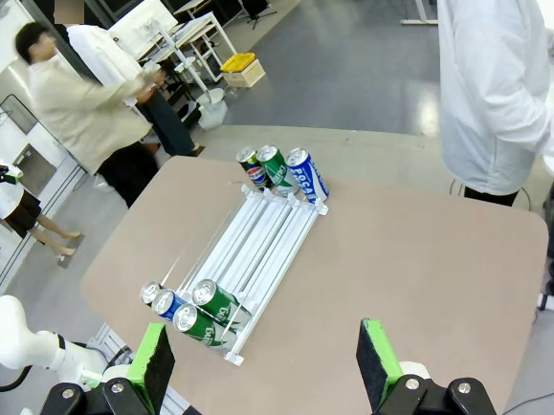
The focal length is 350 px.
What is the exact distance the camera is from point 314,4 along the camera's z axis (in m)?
4.201

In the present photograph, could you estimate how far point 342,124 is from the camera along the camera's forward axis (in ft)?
7.698

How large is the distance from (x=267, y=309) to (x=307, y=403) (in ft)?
0.682

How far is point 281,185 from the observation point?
2.620 feet

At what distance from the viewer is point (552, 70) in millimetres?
704

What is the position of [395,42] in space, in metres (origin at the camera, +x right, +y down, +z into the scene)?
(1.063, -1.482, 2.752)

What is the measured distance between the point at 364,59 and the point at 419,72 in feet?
1.908

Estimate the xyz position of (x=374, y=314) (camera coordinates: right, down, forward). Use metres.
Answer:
(0.169, 0.183, 0.564)

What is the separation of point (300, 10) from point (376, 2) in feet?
3.752

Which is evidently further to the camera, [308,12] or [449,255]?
[308,12]

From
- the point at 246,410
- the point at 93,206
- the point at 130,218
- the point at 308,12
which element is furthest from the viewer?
the point at 308,12

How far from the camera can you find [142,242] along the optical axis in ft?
3.254

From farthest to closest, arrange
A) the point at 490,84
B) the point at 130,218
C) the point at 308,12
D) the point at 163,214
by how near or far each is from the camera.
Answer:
the point at 308,12 → the point at 130,218 → the point at 163,214 → the point at 490,84

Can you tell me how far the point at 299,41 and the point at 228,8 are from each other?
1.983 m

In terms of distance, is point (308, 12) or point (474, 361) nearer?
point (474, 361)

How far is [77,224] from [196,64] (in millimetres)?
2123

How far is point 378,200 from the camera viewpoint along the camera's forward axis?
2.312 feet

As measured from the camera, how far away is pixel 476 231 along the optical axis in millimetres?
563

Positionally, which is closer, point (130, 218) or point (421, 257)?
point (421, 257)

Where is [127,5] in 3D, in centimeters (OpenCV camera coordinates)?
(-198.6, -273.2, 381.2)

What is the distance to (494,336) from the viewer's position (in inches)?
17.51

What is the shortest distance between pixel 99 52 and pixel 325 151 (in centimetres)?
163.7

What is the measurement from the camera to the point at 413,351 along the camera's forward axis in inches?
19.43
